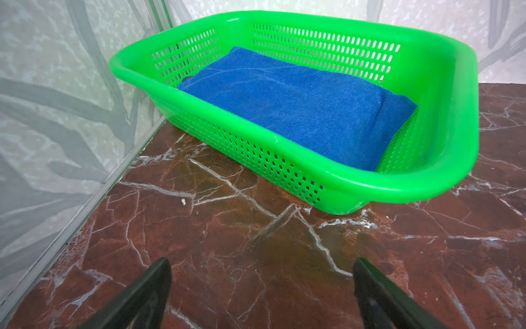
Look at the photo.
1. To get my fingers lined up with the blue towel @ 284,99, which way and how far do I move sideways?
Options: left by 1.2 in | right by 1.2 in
right by 1.2 in
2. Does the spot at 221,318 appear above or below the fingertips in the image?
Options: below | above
below
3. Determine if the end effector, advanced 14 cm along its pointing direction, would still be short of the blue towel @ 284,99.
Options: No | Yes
Yes
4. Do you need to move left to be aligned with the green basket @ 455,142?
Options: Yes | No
No
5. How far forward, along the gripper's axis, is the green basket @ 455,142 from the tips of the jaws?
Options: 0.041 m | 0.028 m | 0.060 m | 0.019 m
0.041 m
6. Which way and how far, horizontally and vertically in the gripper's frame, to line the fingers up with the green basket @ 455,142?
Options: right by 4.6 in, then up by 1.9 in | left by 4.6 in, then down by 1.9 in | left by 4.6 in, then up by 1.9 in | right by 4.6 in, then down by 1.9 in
right by 4.6 in, then up by 1.9 in
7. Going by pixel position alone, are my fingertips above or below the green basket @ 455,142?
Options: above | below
below
